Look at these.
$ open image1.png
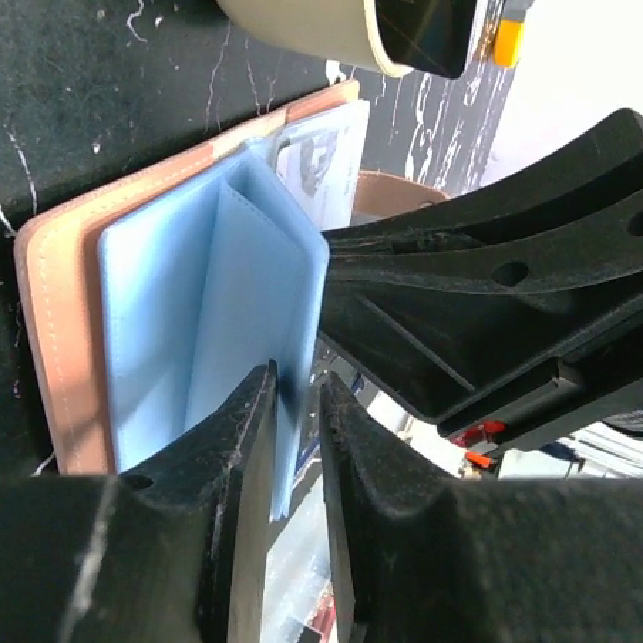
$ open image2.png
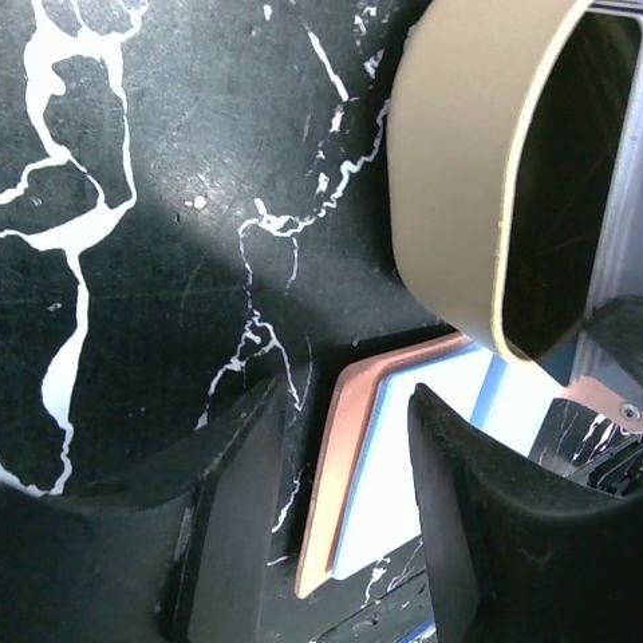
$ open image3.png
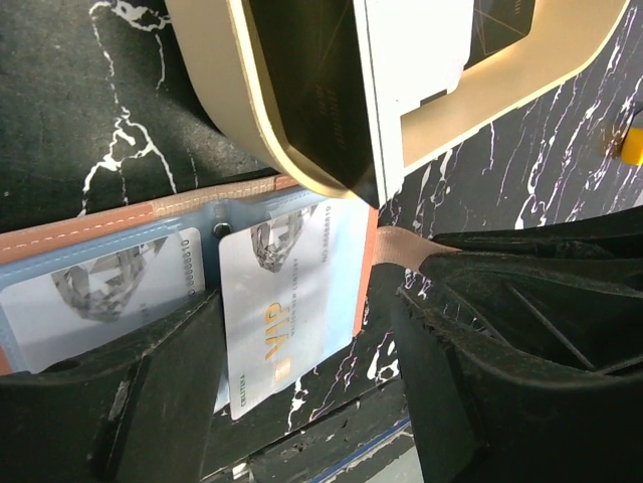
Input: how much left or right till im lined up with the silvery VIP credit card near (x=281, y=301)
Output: Left 1.1 cm
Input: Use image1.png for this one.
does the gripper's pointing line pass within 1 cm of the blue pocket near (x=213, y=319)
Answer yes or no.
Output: No
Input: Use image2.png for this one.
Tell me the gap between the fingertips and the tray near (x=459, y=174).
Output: Approx. 7.0 cm
